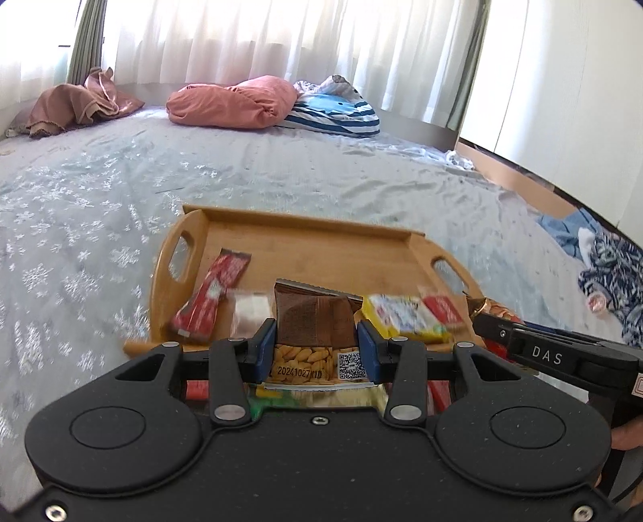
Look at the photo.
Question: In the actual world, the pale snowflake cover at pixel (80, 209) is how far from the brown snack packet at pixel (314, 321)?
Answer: About 16.7 inches.

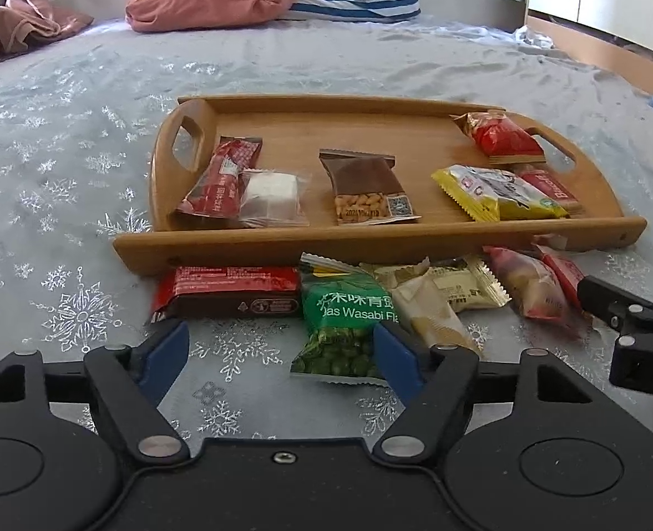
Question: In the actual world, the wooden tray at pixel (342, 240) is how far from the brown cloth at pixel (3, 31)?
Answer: About 49.4 inches.

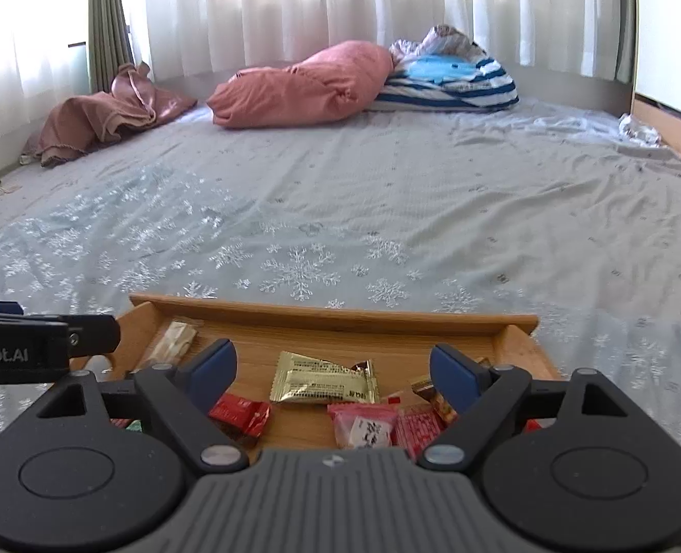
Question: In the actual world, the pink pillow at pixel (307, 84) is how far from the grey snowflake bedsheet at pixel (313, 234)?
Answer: About 25.5 inches.

